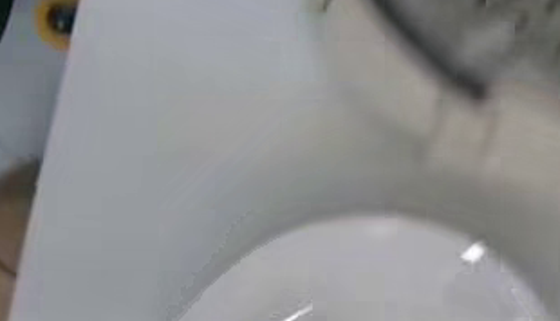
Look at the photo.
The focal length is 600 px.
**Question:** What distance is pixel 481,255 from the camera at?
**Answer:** 408 millimeters

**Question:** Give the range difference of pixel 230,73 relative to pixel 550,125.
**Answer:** 197 millimeters

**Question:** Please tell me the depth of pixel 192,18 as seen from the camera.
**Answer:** 441 millimeters

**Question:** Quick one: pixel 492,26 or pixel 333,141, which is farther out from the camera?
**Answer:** pixel 333,141

